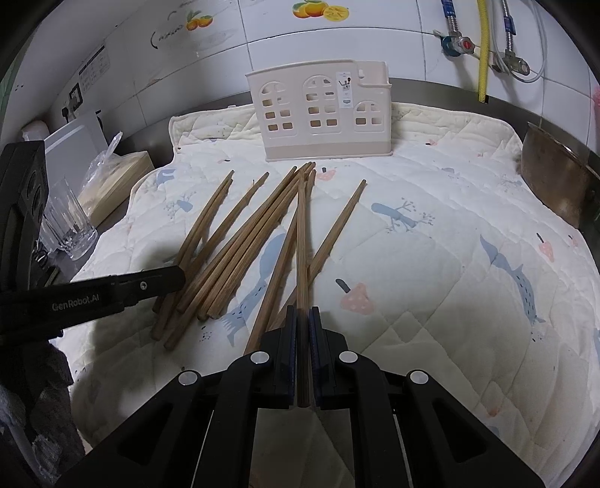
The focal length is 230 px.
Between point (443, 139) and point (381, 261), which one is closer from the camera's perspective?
point (381, 261)

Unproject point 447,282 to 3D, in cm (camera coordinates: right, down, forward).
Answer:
(10.4, 1.9, 13.8)

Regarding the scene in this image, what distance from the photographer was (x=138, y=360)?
12.8 centimetres

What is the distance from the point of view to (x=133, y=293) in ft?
0.375

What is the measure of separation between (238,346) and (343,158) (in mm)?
279

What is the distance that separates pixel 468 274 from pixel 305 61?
43.4 cm

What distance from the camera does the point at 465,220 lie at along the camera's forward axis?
17.8 centimetres

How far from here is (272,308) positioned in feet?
0.480

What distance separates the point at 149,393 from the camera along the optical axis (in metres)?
0.109

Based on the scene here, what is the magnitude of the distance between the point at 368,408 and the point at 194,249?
0.205m

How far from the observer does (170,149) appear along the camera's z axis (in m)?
0.464

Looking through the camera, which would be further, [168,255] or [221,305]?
[168,255]

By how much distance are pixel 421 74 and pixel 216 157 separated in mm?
428

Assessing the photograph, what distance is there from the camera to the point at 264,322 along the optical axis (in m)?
0.138

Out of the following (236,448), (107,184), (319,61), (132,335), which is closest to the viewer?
(236,448)

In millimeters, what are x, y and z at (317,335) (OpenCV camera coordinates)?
(7, 32, 89)

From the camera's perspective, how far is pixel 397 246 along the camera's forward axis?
0.559 ft

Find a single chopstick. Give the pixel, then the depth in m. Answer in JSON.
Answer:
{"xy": [302, 262], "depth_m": 0.166}
